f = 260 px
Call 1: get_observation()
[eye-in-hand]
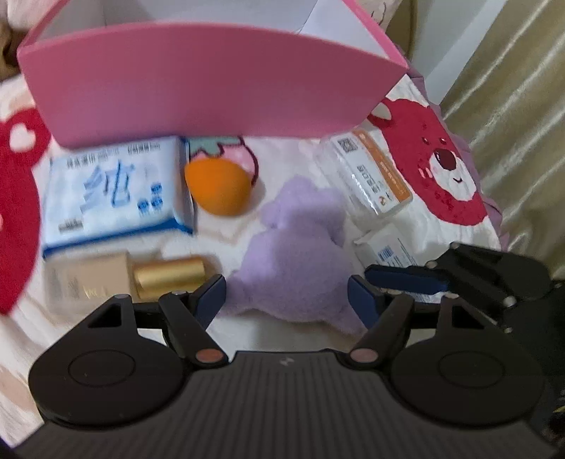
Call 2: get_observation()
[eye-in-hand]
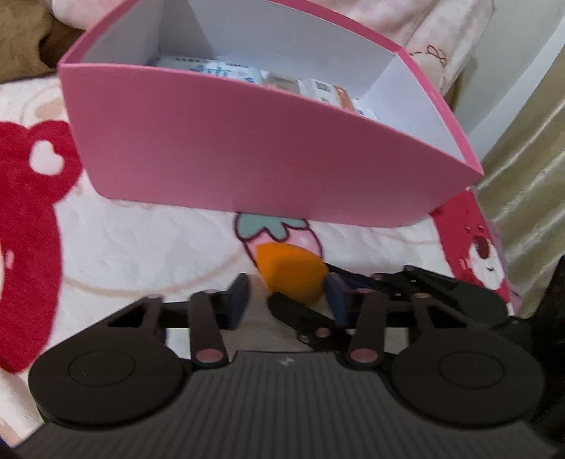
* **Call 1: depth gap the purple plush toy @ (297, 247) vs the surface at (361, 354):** 9.1 cm.
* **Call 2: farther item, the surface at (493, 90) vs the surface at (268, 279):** The surface at (493, 90).
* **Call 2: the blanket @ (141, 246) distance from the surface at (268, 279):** 8.5 cm.
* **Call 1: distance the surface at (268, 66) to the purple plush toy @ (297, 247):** 11.7 cm.
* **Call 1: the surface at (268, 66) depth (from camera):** 15.1 cm.
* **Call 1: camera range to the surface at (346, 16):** 22.7 cm.
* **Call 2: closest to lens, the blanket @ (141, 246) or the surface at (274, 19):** The blanket @ (141, 246).
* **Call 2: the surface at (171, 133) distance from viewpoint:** 11.3 cm.
